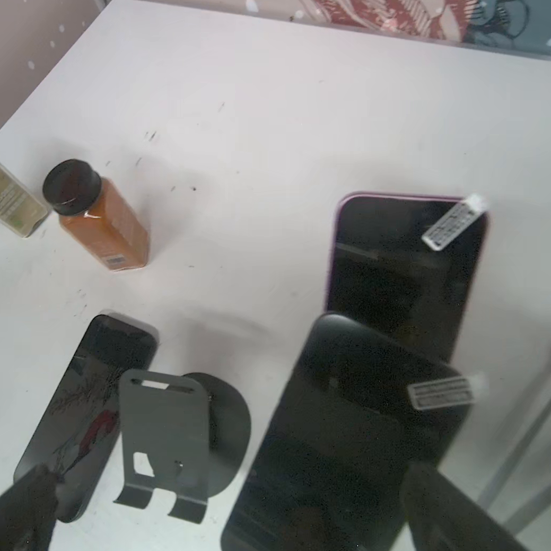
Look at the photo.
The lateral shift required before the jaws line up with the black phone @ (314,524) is 4.1 centimetres right.
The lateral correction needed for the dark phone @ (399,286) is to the right.
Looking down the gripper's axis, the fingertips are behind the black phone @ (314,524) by 4.3 centimetres.
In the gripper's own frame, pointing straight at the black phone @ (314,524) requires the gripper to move down.
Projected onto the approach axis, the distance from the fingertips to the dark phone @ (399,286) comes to 10.5 centimetres.
